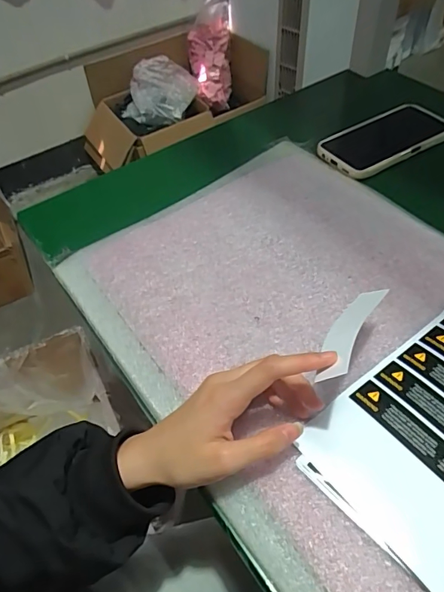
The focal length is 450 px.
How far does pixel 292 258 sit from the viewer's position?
0.445 meters

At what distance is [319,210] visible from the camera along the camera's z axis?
0.481m

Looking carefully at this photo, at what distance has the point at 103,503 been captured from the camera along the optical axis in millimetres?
307

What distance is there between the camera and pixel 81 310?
1.443 ft

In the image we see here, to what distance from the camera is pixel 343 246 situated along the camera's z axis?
44.7 cm

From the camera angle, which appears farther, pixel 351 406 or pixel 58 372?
pixel 58 372

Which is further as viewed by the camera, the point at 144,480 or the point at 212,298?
the point at 212,298

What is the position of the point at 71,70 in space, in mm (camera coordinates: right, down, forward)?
(-555, -832, 1661)

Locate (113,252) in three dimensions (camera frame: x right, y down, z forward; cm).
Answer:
(-11.0, -4.4, 45.7)

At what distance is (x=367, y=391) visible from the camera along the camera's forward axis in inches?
13.63

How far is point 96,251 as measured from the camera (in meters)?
0.466

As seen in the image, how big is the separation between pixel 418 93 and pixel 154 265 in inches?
18.92

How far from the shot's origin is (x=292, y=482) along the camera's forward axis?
309mm

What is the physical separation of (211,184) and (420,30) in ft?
7.390

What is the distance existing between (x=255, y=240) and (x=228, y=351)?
0.137 metres

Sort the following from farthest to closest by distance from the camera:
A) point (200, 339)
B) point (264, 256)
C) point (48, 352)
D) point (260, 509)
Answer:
1. point (48, 352)
2. point (264, 256)
3. point (200, 339)
4. point (260, 509)

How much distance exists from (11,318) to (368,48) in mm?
1273

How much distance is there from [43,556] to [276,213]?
366 mm

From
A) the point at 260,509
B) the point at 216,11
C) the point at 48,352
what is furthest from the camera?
the point at 216,11

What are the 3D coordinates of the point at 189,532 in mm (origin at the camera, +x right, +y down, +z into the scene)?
(-37, 275, 521)

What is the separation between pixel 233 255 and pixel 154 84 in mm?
1483

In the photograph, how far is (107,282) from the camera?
17.13 inches

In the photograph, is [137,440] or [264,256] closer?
[137,440]
